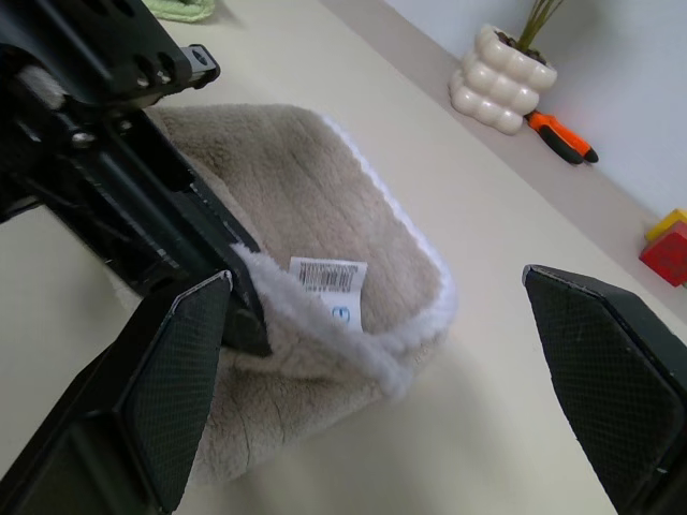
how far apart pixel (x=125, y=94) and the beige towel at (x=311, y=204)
10.5 cm
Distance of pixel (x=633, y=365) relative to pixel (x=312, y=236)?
14.0 cm
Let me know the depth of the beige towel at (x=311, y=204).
19.4 cm
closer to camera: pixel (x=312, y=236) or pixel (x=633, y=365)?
pixel (x=633, y=365)
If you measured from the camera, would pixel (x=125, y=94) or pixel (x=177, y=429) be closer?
pixel (x=177, y=429)
